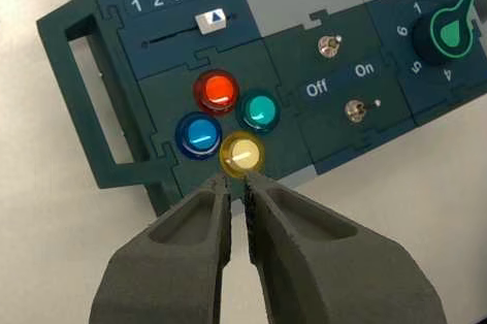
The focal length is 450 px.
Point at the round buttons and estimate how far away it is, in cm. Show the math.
Location: (219, 91)
Endpoints: (216, 70), (216, 115)
Apparent size = 115 − 70 = 45 px
Actual size ≈ 3.1 cm
Depth = focal length × actual size ÷ apparent size = 450 × 3.1 ÷ 45 = 31.0 cm
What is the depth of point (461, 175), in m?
0.47
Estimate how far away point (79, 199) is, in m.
0.36
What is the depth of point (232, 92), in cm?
31.2
